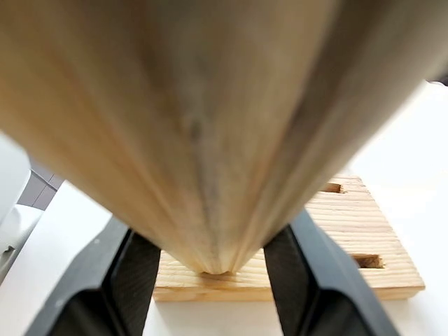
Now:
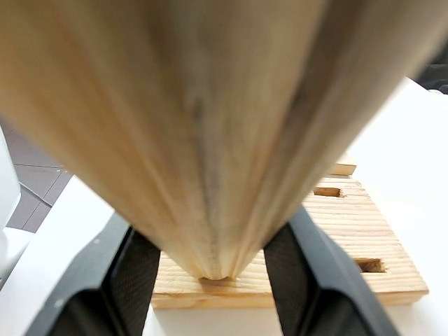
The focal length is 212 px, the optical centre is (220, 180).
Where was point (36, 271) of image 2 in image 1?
[47, 242]
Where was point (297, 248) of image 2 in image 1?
on the gripper
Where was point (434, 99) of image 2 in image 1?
[427, 88]
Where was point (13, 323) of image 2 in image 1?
[27, 287]
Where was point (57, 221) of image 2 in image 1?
[65, 198]
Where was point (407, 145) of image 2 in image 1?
[397, 132]
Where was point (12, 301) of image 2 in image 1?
[25, 268]
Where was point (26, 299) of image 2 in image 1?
[40, 267]
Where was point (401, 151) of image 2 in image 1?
[391, 137]
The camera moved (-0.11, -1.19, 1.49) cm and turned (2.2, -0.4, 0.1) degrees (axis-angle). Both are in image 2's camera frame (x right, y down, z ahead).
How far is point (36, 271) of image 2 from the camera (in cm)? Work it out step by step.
Match in image 1: (47, 242)
Lens distortion: small
With the camera's turn undone = (47, 242) rotated by (-2.2, 0.4, -0.1) degrees = (48, 251)
Disparity in y = 251 - 271 = -20 px
Pixels from centre = 251 - 180 = 71 px
Depth = (focal length × move down - pixels from centre × move ahead) / disparity = (212 × (-1.19) - 71 × 1.49) / (-20) = (-252.28 - 105.79) / (-20) = -358.07 / (-20) = 17.9 cm
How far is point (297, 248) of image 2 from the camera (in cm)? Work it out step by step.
Match in image 1: it moves with the camera, so can't triangulate
Estimated depth ≈ 6.0 cm
